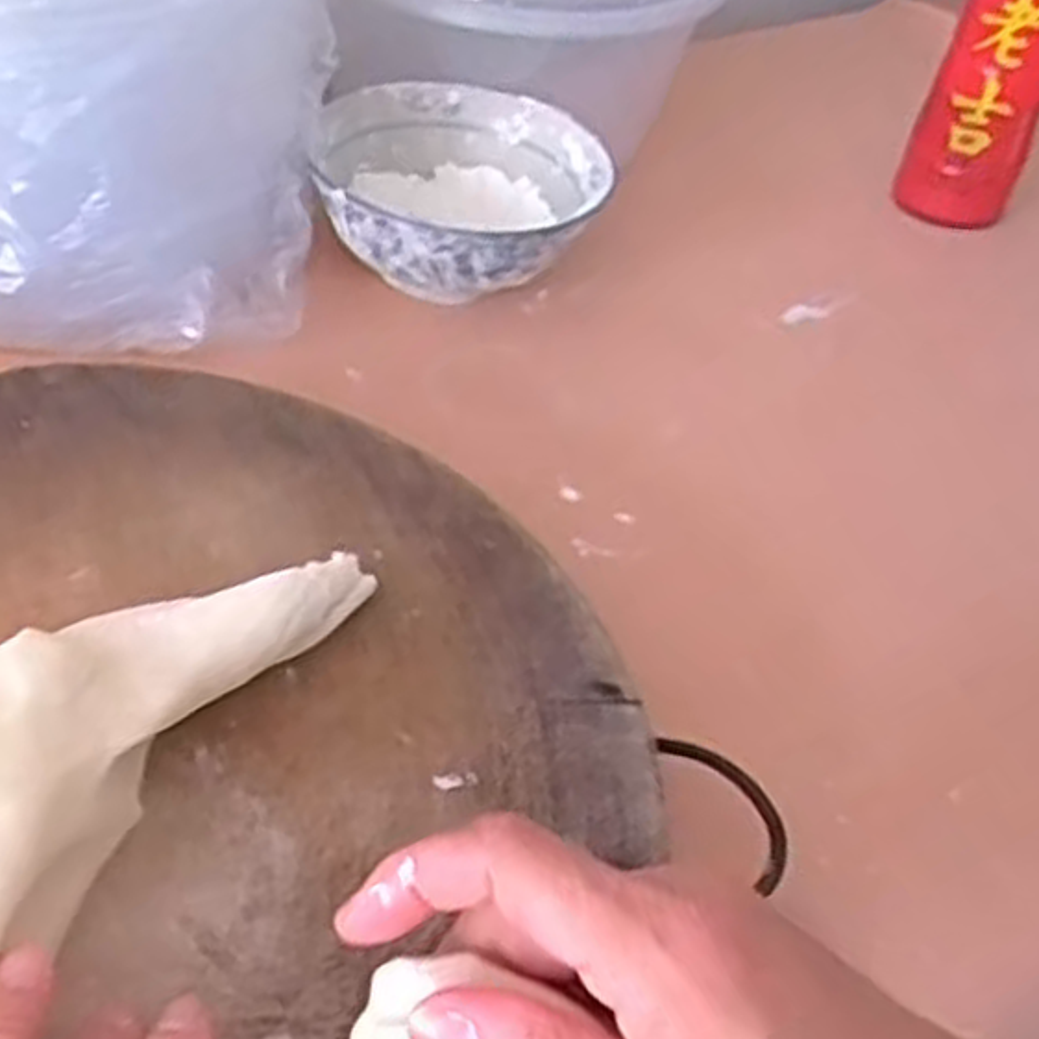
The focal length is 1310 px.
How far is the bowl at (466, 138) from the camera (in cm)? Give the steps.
Opposite edges: (313, 183), (617, 183)
Real size ~ 15.0 cm
Size in pixels = 617 - 313 = 304 px
Depth = focal length * real size / size in pixels = 1310 * 15.0 / 304 = 64.6 cm
